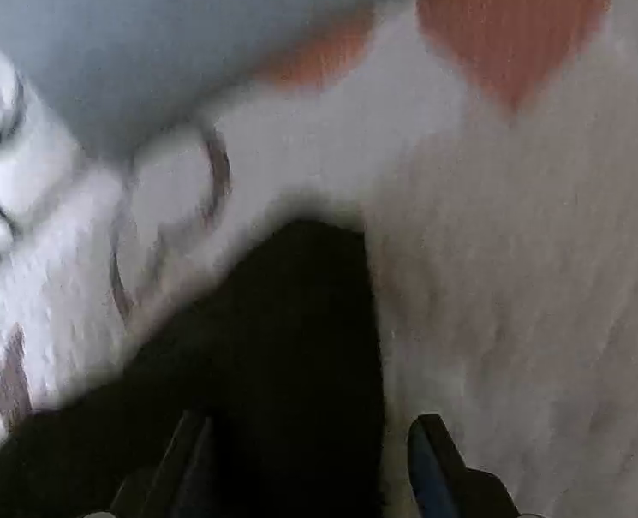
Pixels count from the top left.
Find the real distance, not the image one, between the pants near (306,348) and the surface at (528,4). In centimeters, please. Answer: 15.4 cm or so.
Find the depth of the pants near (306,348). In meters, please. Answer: Close to 0.154 m.
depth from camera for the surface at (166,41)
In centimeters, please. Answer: 25.1 cm.
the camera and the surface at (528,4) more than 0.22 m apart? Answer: No
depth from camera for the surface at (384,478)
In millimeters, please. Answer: Approximately 148 mm.
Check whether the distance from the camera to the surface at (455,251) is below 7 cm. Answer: No
